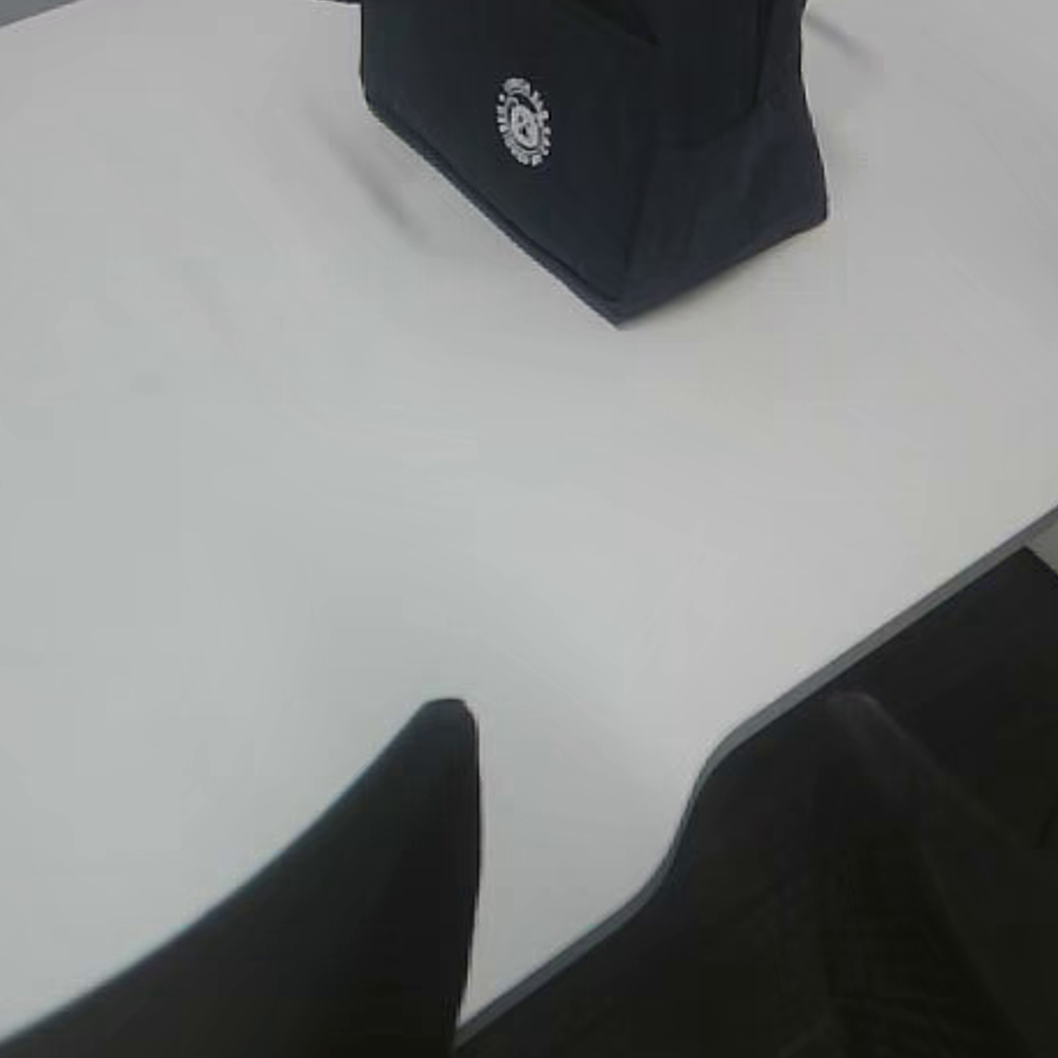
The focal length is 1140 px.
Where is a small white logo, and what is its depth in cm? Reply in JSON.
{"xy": [524, 128], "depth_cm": 45.8}
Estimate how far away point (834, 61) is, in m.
0.584
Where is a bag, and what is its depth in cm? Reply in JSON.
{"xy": [612, 105], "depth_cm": 41.2}
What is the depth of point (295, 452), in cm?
44.1
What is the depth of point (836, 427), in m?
0.442
